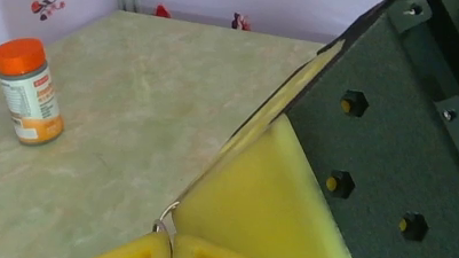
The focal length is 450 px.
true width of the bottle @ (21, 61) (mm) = 48
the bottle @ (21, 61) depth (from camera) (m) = 0.453
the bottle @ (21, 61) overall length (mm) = 115
